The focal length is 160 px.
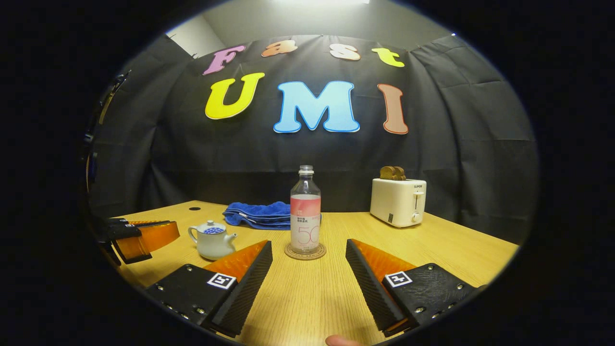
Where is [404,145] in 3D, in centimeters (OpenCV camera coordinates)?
(44.5, -16.4, 59.5)

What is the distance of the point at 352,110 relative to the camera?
23.99 inches

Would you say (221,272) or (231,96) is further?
(231,96)

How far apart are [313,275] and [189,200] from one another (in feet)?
2.633

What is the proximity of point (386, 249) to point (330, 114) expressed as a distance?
1.967ft

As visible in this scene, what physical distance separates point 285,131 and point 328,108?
0.743 ft

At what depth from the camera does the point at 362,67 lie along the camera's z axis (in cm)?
61.0

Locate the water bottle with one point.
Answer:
(305, 214)

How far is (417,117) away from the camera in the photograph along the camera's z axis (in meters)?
0.587

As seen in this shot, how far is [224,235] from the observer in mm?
235

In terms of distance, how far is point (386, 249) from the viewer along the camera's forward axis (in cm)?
27.9

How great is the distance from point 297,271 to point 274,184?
455 mm

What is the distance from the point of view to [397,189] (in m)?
0.407

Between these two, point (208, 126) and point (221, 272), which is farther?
point (208, 126)

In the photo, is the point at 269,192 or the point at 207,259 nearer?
the point at 207,259

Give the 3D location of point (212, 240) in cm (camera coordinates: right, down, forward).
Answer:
(-17.0, 12.9, 21.5)

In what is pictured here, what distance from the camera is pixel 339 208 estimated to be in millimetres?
623

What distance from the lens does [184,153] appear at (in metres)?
0.630
